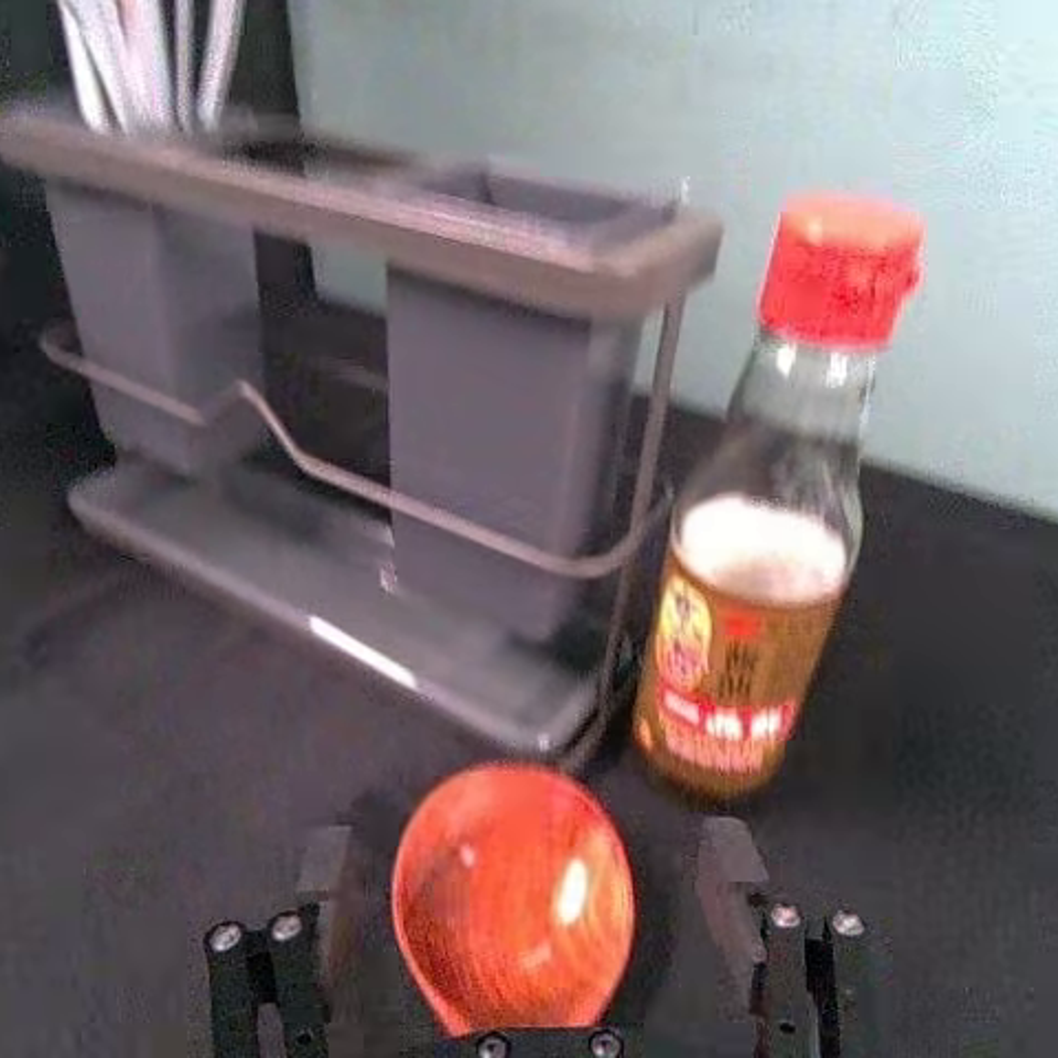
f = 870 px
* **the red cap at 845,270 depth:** 175 millimetres
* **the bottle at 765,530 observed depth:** 210 millimetres
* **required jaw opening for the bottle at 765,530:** 41 millimetres
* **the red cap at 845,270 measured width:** 29 millimetres
